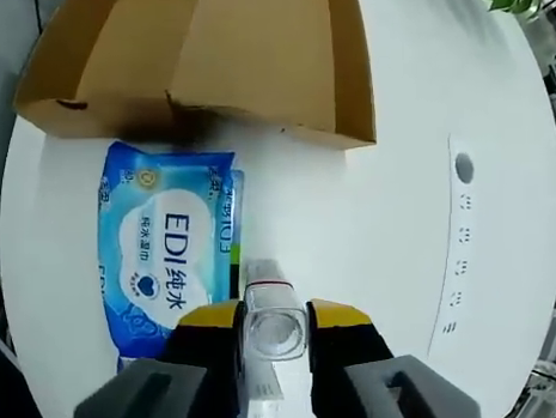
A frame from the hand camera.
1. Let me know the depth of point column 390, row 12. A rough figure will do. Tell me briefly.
Around 259 mm.
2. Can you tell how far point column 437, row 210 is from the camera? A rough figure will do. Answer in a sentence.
It's about 251 mm away.
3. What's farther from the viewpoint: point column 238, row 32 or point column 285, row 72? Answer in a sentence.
I'd go with point column 285, row 72.
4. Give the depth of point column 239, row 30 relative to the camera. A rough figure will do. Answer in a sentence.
The camera is 153 mm from point column 239, row 30.
